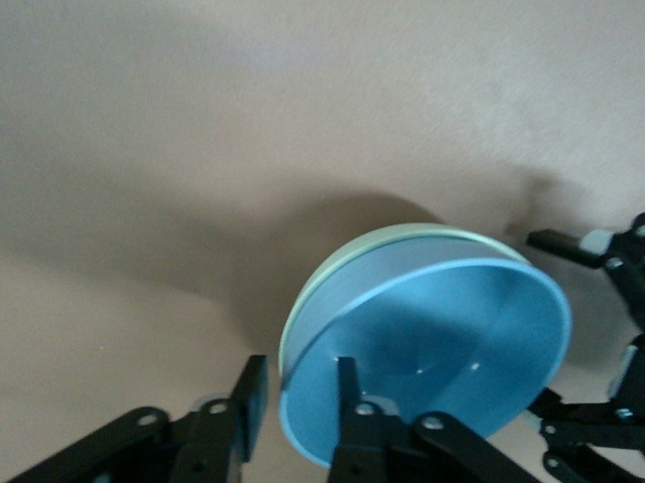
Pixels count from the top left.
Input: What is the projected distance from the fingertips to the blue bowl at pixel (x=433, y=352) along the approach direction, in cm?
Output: 7.2
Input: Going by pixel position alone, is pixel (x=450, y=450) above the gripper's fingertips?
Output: no
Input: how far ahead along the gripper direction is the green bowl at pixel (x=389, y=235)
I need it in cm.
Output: 0.9
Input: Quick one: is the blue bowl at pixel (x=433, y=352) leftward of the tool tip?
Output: no
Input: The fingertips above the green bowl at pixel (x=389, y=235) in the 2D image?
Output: no
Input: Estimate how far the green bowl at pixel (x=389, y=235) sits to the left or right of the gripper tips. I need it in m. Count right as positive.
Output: +0.038
